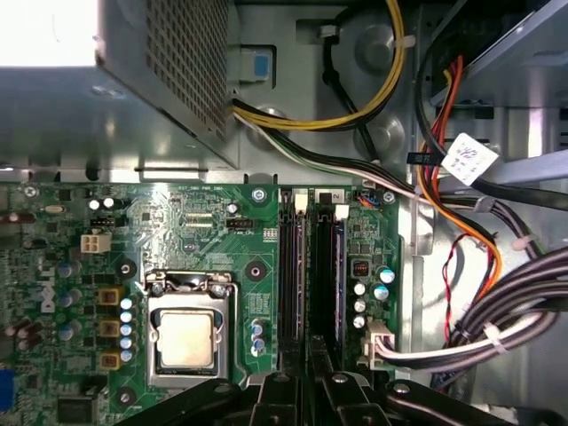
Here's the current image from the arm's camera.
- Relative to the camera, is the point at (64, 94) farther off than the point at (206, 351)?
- No.
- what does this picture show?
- it's the inside of a desktop computer, with a green motherboard, a metal power supply box, bundles of cables and a black gripper at the bottom edge.
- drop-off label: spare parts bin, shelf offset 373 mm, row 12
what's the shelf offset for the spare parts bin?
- the shelf offset is 373 mm.
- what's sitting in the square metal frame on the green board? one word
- cpu
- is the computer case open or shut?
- open
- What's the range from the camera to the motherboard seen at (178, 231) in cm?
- That's 20.1 cm.
